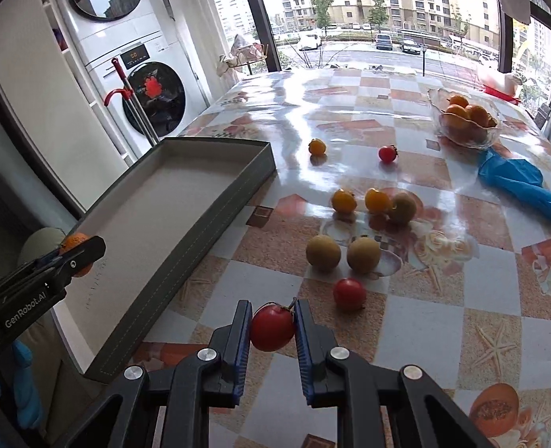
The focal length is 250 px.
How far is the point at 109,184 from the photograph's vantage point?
77.2 centimetres

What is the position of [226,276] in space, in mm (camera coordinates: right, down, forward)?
(-41, 43, 199)

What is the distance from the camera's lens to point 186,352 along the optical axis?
0.16 metres

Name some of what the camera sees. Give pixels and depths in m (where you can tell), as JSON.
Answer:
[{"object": "orange", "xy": [75, 240], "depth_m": 0.147}, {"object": "small red tomato", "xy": [387, 153], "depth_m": 0.244}, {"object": "tray", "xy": [182, 198], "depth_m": 0.282}, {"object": "blue cloth", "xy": [532, 190]}]

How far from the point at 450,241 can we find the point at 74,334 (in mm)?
374

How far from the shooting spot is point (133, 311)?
0.15 m

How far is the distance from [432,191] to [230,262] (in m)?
0.21

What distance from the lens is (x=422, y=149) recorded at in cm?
26.0

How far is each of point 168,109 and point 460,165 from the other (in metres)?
1.53

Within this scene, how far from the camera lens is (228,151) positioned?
304mm

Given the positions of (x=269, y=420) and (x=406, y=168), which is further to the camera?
(x=406, y=168)

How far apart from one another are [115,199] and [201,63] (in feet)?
5.27

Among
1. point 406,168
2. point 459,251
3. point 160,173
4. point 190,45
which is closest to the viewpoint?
point 459,251

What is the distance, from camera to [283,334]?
10.0 cm

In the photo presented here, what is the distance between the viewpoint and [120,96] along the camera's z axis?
0.97 meters

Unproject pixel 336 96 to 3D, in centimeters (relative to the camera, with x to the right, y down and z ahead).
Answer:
(11.3, -24.1, 40.4)

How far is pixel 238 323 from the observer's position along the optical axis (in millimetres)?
92

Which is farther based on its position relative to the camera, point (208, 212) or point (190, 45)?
point (190, 45)
